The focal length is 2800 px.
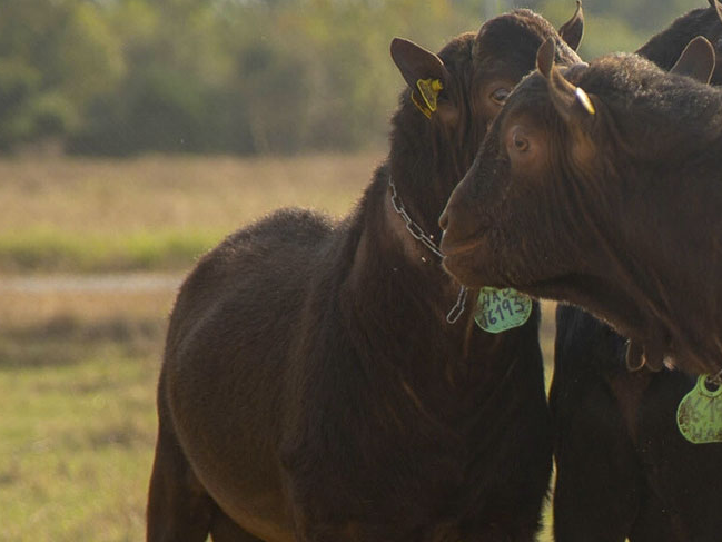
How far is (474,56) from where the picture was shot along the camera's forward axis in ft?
28.0

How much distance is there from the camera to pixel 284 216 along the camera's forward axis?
12.0 m

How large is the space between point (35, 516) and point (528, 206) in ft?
30.9

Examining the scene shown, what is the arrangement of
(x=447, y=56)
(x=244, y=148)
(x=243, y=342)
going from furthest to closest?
(x=244, y=148) > (x=243, y=342) > (x=447, y=56)

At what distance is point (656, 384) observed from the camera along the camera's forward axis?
8.89 metres

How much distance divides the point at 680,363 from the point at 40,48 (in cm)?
6576

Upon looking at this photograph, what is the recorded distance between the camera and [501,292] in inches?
337

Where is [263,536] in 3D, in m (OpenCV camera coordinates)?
(-0.37, 1.00, 10.53)

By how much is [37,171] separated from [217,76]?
1833cm

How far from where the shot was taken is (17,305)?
94.7 ft

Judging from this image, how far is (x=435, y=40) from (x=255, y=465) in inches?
1904

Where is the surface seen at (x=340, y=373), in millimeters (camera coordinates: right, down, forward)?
(-64, 329, 9000)

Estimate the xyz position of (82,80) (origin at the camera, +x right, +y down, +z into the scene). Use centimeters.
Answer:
(-700, -479, 7030)

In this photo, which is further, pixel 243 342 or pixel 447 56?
pixel 243 342

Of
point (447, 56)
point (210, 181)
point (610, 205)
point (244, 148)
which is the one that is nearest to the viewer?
point (610, 205)

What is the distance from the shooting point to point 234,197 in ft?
158

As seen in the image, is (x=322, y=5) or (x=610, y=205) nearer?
(x=610, y=205)

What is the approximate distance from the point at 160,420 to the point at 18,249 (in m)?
25.5

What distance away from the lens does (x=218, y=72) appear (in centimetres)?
7327

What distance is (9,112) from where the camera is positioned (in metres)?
64.6

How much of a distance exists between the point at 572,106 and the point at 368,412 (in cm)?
239

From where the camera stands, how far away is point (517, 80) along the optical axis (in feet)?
27.2

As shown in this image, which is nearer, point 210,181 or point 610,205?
point 610,205
